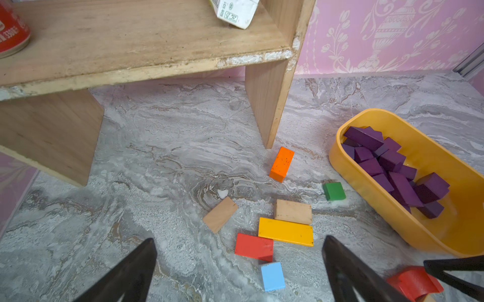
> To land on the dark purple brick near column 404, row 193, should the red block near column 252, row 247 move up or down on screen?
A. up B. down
A. up
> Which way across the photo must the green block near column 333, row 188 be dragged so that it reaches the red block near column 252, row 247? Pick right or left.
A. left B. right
A. left
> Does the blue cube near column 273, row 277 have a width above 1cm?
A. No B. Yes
B. Yes
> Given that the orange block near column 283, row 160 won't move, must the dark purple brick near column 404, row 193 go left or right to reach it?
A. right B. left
B. left
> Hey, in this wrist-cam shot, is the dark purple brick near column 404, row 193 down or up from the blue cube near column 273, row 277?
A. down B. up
B. up
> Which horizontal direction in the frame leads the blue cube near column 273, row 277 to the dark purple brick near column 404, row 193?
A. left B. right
B. right
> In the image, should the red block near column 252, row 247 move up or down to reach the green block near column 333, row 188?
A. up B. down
A. up
